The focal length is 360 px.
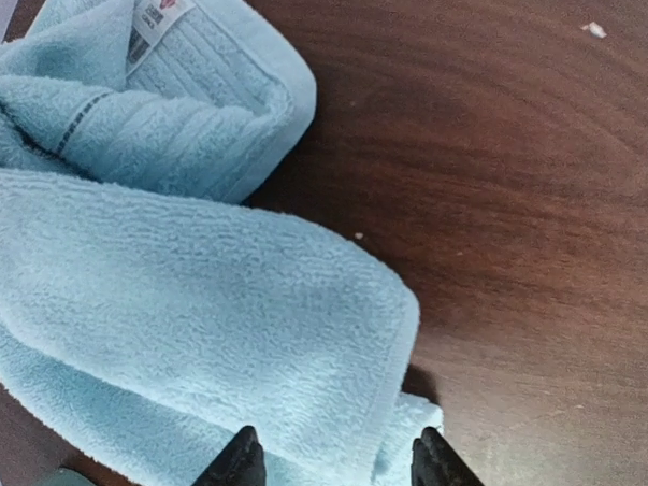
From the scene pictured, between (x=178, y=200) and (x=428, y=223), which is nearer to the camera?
(x=178, y=200)

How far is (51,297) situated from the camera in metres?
0.085

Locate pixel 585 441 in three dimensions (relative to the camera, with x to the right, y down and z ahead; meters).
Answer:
(0.120, 0.090, 0.119)

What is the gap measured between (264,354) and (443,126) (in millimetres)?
100

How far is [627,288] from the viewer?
0.114 metres

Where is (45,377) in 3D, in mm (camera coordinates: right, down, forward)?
(-114, 53, 110)

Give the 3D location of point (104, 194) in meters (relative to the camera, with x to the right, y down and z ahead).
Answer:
(-0.059, -0.014, 0.085)

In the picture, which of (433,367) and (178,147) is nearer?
(178,147)

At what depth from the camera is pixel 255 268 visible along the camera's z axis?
100mm

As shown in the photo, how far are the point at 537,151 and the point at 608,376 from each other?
4.04 inches

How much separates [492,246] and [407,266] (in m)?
0.033

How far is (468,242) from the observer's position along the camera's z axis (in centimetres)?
12.5

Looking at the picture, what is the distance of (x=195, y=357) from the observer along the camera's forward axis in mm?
97

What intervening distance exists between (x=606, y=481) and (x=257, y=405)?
17.9 cm

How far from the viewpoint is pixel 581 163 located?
0.380 ft

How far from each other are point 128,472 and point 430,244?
0.492 feet

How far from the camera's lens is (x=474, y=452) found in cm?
12.8

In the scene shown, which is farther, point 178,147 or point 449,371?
point 449,371

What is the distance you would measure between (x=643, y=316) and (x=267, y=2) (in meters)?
0.214

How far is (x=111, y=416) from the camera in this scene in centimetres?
11.5

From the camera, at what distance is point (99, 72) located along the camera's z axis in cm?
12.7
